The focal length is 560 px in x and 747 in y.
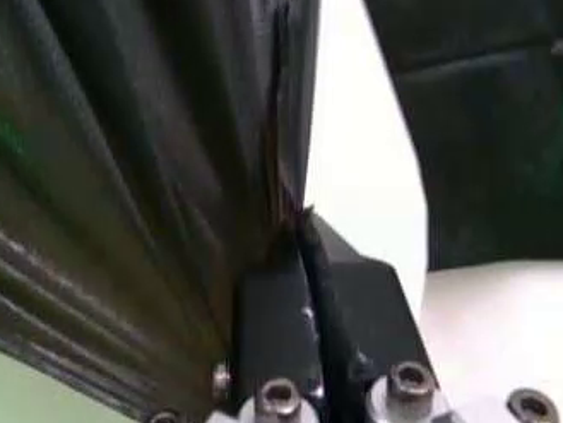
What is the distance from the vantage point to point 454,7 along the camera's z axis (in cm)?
36.3

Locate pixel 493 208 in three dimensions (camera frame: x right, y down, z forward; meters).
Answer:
(0.146, -0.001, 0.399)

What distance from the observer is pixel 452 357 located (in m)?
0.46

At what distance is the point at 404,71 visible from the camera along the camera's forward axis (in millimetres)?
384

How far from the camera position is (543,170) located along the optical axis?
0.38 m

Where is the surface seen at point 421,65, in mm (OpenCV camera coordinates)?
(92, -72, 380)

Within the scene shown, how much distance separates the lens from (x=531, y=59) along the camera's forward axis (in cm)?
35.4

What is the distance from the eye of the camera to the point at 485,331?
448 mm

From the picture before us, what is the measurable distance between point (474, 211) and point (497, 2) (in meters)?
0.11

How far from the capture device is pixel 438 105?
383 millimetres

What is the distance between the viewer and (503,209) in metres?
0.40

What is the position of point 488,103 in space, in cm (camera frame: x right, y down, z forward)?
(13.3, -5.2, 37.3)

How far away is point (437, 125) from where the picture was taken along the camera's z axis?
15.25 inches
